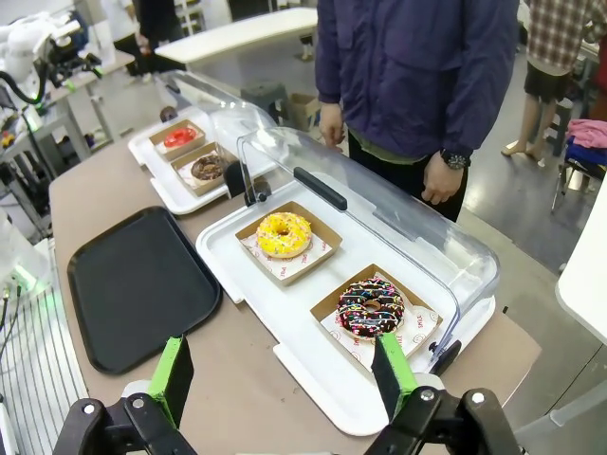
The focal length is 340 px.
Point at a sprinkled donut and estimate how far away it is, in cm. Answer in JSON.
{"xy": [374, 293], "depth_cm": 46.9}
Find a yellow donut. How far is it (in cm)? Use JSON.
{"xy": [283, 232], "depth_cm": 60.1}
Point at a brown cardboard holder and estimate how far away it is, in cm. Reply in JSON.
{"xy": [321, 229], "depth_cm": 59.3}
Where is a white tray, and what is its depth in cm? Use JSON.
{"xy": [342, 388], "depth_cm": 41.5}
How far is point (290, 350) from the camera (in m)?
0.459
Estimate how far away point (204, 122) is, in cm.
96.6
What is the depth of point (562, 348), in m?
1.164
